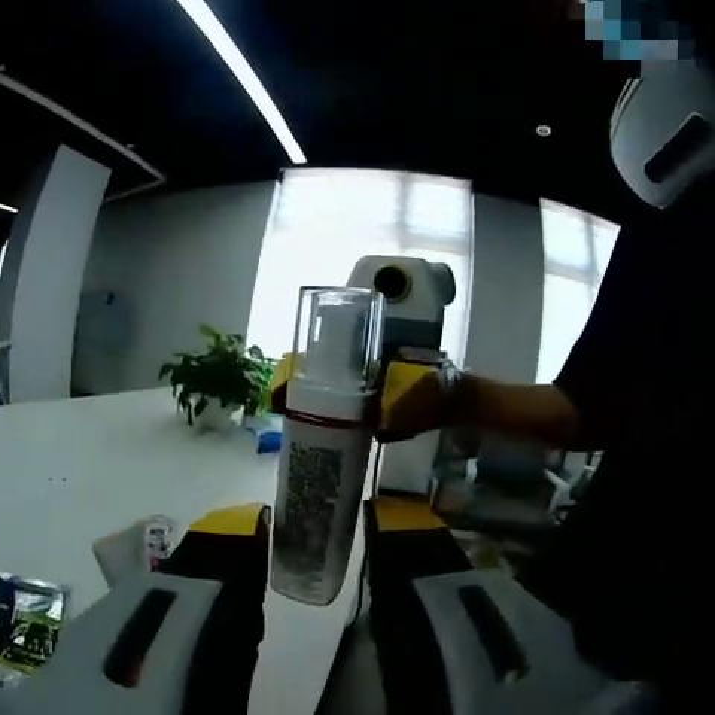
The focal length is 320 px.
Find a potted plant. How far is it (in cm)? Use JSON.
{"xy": [218, 380], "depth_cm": 100.8}
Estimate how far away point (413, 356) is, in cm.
18.5
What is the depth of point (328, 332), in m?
0.094
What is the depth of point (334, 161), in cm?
244.9
